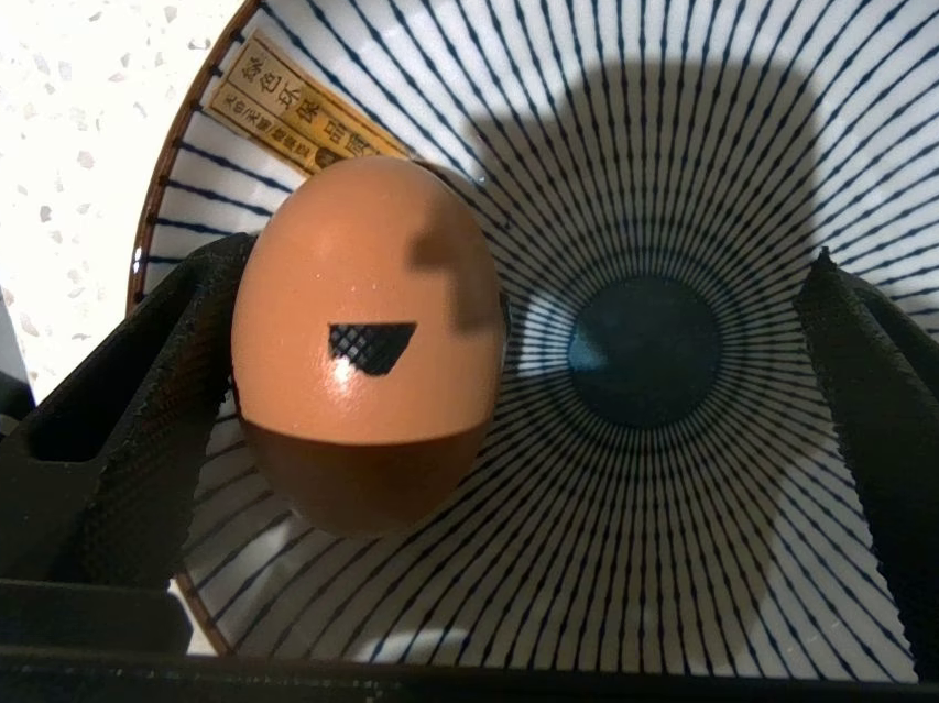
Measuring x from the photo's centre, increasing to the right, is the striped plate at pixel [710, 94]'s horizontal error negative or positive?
positive
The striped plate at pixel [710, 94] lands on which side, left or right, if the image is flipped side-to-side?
left
